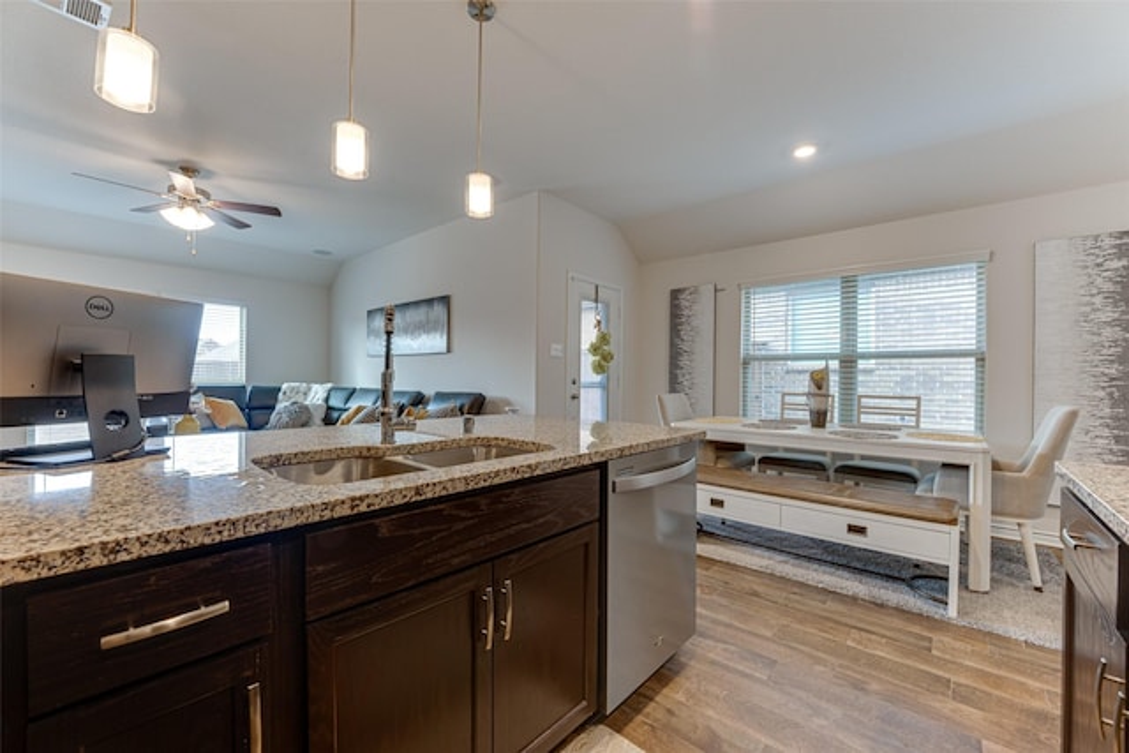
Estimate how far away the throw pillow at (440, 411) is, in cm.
432.0
